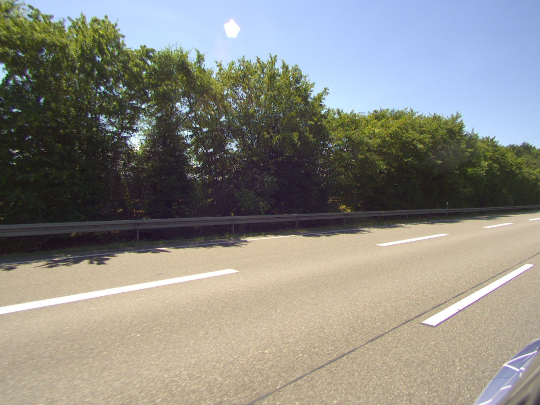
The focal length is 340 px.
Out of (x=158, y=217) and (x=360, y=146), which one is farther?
(x=360, y=146)

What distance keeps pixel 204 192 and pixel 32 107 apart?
6.32 meters

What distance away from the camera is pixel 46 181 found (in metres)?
9.54

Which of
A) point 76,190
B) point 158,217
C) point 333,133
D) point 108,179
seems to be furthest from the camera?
point 333,133

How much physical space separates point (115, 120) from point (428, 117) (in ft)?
92.6

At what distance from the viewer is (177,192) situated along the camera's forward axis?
1276 centimetres

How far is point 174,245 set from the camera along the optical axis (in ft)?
33.5

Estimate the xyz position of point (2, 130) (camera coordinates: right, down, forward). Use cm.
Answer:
(-785, -202, 928)

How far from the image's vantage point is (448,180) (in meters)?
34.2

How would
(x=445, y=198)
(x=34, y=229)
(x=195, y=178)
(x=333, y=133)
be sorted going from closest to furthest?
(x=34, y=229) → (x=195, y=178) → (x=333, y=133) → (x=445, y=198)

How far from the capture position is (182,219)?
11822 mm

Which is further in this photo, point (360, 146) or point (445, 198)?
point (445, 198)

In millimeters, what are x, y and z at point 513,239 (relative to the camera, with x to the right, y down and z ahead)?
(8932, 1311, 13032)

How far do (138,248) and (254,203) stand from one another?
7237 mm

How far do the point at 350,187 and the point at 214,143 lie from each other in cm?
1130

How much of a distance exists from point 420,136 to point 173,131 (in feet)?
65.3

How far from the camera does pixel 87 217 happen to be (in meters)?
11.2

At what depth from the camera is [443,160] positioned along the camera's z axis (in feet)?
94.6

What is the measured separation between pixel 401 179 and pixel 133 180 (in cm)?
2385

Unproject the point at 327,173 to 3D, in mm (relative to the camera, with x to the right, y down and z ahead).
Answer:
(3282, -1598, 19572)

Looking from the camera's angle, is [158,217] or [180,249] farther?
[158,217]

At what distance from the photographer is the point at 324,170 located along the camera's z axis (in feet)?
67.4

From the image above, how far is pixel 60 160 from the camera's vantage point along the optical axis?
10.8 metres
